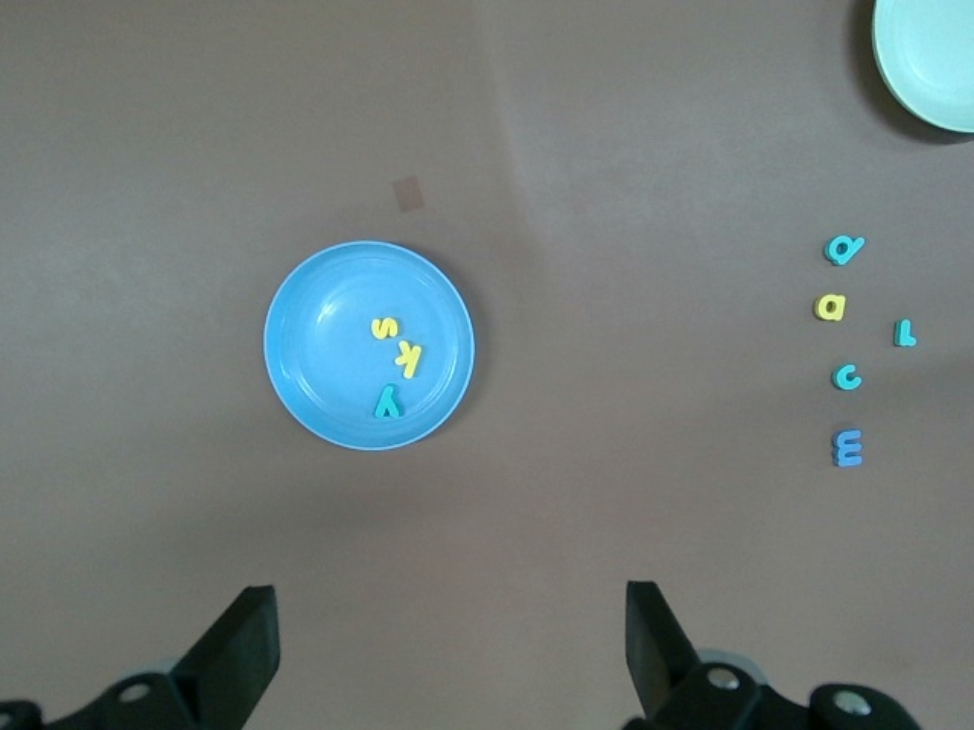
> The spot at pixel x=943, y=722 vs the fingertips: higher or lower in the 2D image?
Lower.
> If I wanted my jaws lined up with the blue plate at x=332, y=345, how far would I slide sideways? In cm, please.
14.5 cm left.
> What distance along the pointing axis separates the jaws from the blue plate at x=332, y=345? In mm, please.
Approximately 413 mm.
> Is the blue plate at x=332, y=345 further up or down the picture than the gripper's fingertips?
Up.
